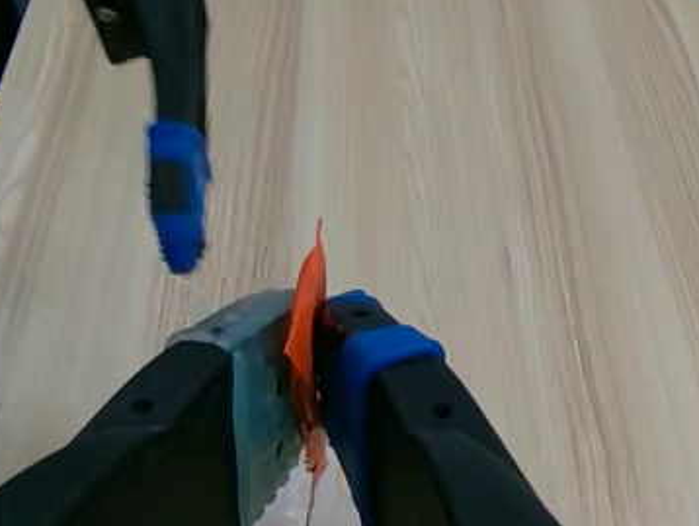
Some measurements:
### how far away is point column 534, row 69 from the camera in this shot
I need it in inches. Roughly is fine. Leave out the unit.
24

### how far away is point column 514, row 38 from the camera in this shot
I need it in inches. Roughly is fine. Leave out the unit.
25

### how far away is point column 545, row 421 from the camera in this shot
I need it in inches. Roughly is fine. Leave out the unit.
17

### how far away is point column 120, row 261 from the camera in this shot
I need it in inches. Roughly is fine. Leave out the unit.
18

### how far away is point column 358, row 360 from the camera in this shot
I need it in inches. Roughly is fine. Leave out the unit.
4

